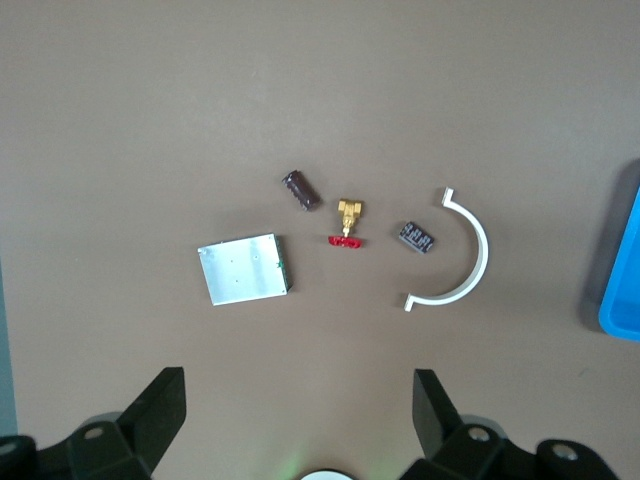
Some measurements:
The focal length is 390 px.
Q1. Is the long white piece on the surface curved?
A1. Yes, it is curved.

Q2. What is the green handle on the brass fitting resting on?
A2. The handle is red, not green; it's on the greyish-beige surface.

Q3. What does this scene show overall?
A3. Several small parts lie spread out on a plain greyish-beige surface, including a flat silver box, a brass fitting, two dark cylinders and a curved white piece. Two black gripper fingers reach in from the bottom, and blue items are partly visible at the left and right edges.

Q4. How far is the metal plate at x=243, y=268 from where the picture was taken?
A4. Around 61.8 cm.

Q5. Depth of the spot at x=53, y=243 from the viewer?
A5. That's 70.3 cm.

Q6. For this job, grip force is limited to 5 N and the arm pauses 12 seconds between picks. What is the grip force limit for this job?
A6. The grip force limit is 5 N.

